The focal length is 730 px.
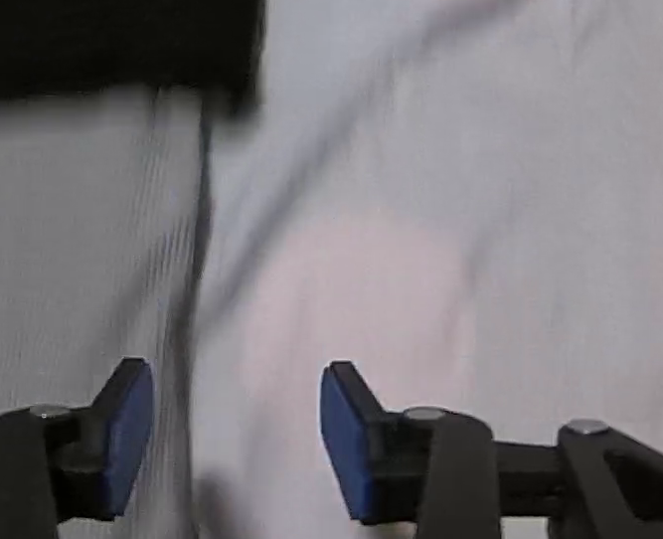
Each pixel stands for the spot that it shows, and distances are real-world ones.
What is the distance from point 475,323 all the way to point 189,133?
0.413ft

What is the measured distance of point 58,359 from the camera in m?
0.230

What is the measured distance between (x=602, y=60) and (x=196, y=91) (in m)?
0.170

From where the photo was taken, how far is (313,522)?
0.210 meters

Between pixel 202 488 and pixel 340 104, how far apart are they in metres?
0.151

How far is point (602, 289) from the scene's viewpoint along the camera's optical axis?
0.793 feet

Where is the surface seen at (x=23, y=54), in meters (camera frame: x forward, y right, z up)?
(0.292, -0.134, 0.093)

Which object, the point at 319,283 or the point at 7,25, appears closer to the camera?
the point at 319,283

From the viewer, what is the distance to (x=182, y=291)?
243 mm

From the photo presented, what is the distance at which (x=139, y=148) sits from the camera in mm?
268

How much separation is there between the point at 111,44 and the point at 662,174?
0.230 metres

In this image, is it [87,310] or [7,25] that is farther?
[7,25]

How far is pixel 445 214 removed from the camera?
25.7cm

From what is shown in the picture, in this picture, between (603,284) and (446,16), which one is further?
(446,16)

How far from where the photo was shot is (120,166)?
0.867ft

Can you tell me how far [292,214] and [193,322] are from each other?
0.052 metres

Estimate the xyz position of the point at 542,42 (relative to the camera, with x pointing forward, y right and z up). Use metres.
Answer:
(0.293, 0.091, 0.093)

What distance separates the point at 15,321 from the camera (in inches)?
9.27

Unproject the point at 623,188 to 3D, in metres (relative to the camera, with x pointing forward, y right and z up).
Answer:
(0.259, 0.109, 0.028)

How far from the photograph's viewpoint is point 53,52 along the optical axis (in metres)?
0.292

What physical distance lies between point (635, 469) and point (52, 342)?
0.197 meters
